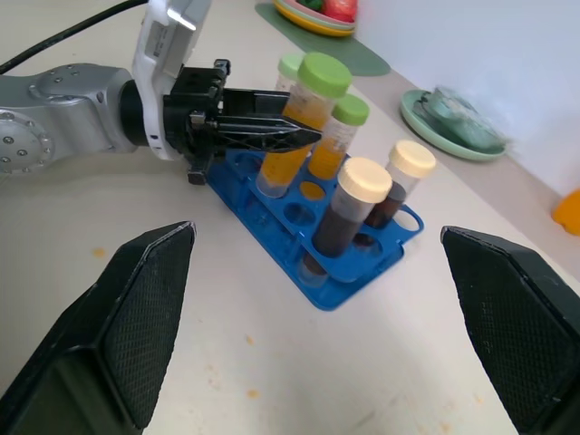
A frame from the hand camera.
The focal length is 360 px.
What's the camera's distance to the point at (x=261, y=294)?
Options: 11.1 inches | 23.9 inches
11.1 inches
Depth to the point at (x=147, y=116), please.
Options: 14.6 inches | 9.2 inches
9.2 inches
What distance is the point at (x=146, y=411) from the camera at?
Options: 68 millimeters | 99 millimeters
68 millimeters
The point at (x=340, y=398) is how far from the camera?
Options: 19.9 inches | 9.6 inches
9.6 inches
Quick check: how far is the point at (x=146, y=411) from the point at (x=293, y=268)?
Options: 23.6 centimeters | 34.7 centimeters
23.6 centimeters
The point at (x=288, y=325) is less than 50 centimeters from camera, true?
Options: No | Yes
Yes
